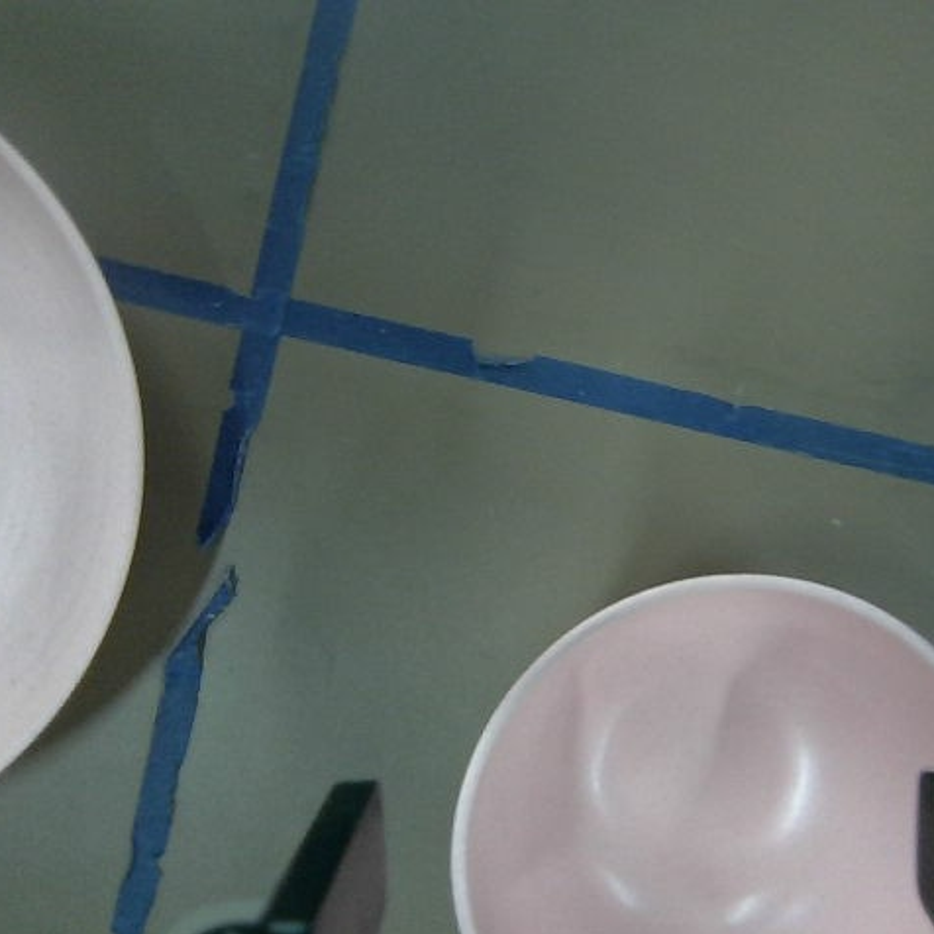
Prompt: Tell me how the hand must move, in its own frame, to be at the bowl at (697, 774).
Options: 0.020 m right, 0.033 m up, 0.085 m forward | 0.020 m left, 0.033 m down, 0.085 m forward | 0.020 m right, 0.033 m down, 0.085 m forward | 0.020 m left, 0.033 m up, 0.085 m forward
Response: 0.020 m right, 0.033 m down, 0.085 m forward

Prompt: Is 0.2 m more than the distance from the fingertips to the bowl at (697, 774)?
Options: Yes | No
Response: Yes

